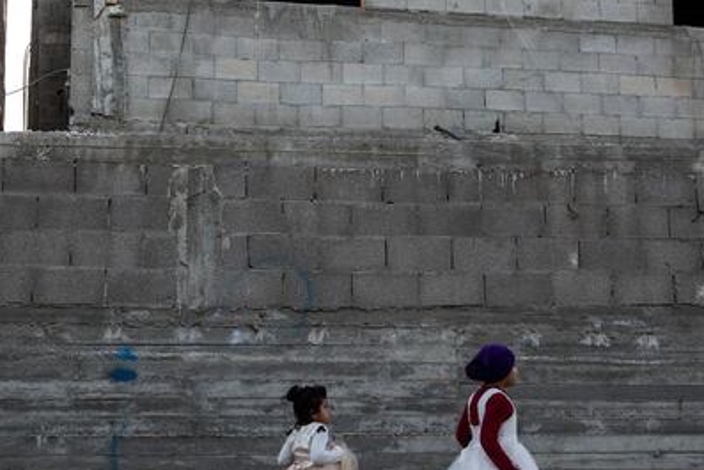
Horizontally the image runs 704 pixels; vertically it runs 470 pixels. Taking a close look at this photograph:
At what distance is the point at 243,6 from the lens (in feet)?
35.7

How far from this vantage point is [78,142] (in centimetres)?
785

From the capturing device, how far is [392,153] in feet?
27.1

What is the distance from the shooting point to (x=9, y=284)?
766 centimetres

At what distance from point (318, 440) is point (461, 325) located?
5.45 ft

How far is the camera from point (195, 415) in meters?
7.77

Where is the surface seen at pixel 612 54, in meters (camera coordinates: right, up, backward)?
(2.42, 1.68, -11.57)

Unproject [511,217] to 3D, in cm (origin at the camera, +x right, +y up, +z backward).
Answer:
(107, 12, -838)

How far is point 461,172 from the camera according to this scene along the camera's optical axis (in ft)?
27.4

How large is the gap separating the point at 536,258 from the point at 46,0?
9.31 meters

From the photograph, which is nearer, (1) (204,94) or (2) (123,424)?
(2) (123,424)

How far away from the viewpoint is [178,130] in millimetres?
10573

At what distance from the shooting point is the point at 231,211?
800 centimetres

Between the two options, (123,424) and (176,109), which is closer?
(123,424)

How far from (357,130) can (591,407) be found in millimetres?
3707

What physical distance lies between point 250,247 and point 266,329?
1.75 ft

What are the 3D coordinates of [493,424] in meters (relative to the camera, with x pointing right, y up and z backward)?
(0.74, -0.99, -6.56)

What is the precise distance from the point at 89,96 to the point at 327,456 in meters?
4.91

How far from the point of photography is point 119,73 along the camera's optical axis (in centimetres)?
1066

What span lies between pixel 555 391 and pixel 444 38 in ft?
13.5
